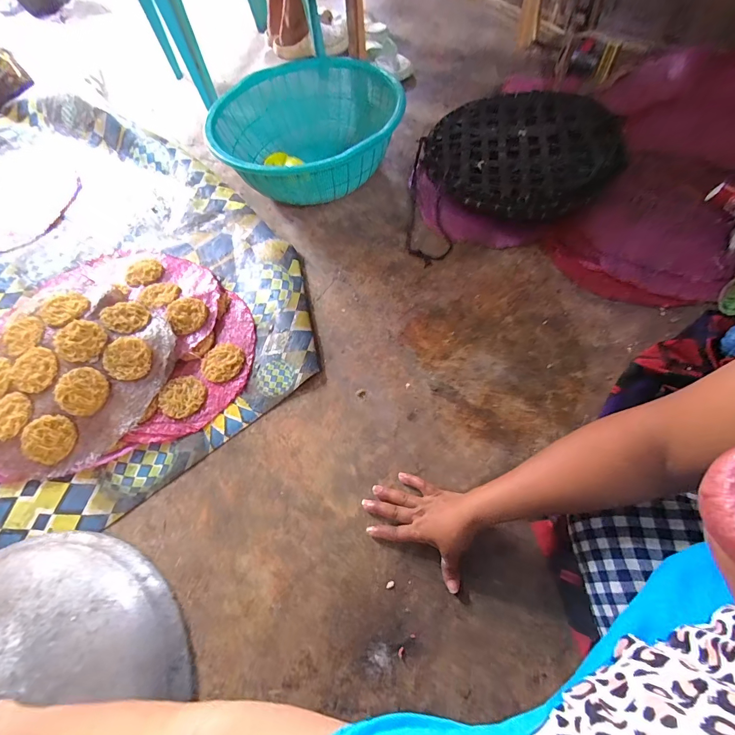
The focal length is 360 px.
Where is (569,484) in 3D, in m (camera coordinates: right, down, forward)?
(0.200, 0.116, 0.356)

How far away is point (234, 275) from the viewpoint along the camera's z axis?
0.752 metres

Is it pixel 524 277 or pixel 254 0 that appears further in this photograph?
pixel 254 0

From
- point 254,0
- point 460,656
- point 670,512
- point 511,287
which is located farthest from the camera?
point 254,0

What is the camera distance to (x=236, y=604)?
46.9cm

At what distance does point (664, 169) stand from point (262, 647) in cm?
106.5

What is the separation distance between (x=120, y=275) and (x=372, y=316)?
0.538m

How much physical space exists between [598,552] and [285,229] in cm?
77.8

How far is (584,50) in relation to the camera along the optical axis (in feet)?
3.112

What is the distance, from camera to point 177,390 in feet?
2.015

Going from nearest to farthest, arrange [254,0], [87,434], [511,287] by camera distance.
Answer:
[87,434] < [511,287] < [254,0]

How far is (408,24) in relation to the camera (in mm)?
1187

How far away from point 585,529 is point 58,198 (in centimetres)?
132.8

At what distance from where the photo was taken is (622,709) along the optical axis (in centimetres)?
13.8

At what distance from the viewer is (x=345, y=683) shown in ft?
1.381

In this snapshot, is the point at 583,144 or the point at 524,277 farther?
the point at 583,144

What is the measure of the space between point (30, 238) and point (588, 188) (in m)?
1.261

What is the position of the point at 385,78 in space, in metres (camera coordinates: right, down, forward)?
(0.042, -0.682, 0.846)

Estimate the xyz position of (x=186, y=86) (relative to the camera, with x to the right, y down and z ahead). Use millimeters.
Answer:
(-595, -923, 1176)

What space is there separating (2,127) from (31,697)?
1.565 metres

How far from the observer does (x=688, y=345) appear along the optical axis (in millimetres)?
546

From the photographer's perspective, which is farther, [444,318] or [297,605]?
[444,318]

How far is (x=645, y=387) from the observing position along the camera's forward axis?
0.528 metres
